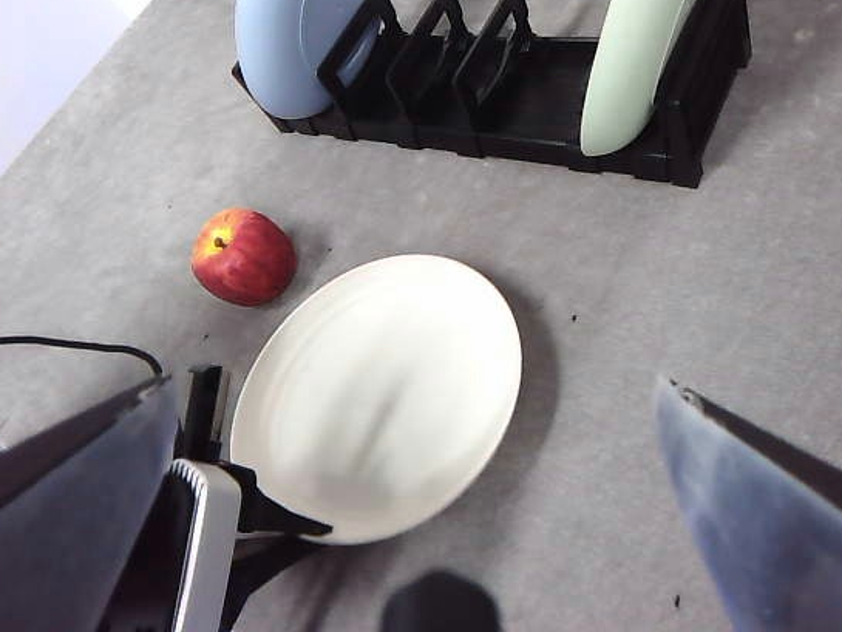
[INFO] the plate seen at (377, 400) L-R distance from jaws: left 3.6cm
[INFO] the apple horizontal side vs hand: left
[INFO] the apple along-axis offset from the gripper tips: 35.8cm
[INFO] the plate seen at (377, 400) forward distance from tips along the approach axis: 27.9cm
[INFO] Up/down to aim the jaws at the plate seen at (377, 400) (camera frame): down
